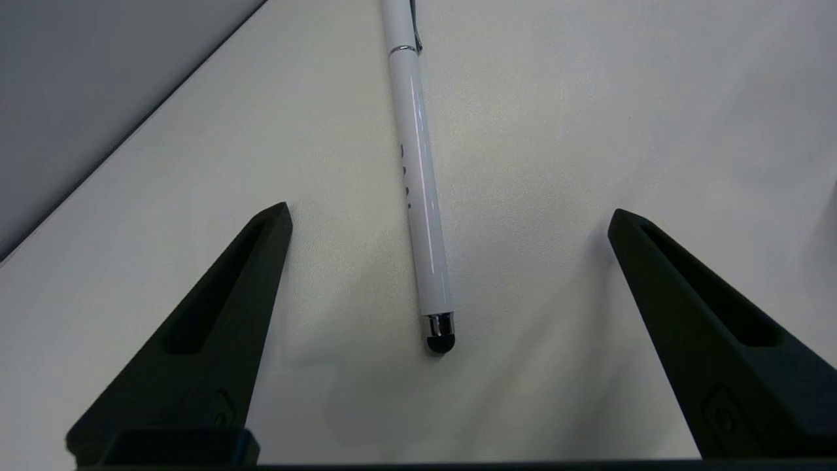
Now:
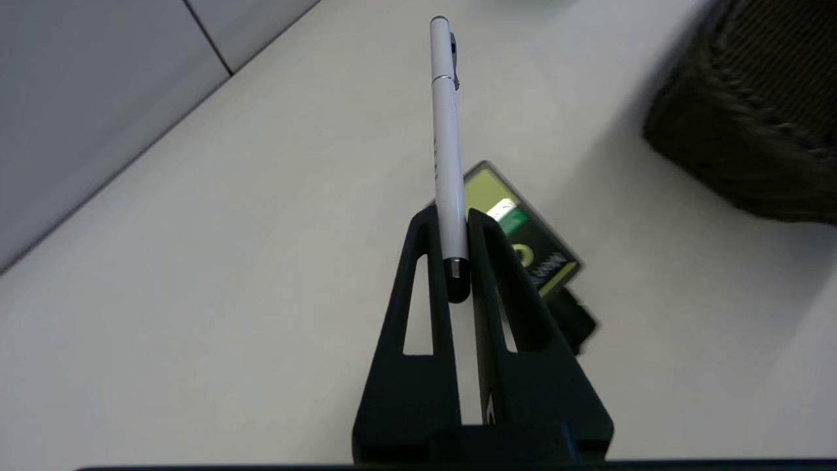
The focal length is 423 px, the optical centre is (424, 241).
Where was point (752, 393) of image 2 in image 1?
out of view
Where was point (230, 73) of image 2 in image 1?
out of view
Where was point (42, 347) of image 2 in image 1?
out of view
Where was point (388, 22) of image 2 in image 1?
out of view
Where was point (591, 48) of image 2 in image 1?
out of view
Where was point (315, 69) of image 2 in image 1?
out of view
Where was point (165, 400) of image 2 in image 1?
out of view
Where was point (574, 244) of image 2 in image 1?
out of view
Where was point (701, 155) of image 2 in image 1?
out of view
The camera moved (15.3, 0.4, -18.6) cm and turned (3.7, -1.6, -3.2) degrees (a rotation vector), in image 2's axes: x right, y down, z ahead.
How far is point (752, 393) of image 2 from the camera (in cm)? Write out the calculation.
Match in image 1: out of view, so can't triangulate
Estimated depth ≈ 31.5 cm
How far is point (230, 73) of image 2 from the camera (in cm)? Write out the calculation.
Match in image 1: out of view, so can't triangulate
Estimated depth ≈ 33.2 cm
